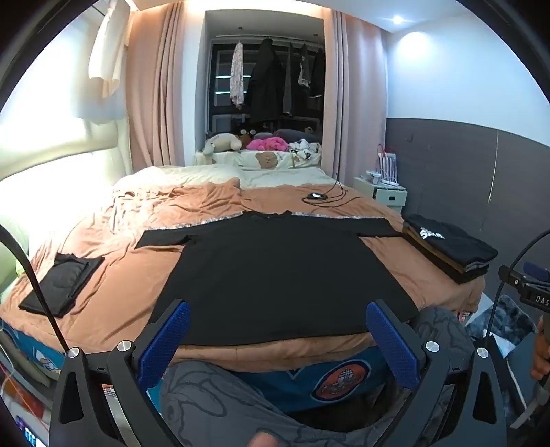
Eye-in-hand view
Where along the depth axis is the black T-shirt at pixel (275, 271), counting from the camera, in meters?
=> Looks like 0.514 m.
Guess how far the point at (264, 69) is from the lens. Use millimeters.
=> 1663 mm.
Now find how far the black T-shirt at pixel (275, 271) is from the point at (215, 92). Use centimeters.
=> The distance is about 272.0 cm.
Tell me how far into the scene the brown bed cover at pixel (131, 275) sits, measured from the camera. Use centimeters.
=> It's about 47.1 cm away.
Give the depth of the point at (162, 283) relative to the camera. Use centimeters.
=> The depth is 45.4 cm.
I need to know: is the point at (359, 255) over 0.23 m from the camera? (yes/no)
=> Yes.
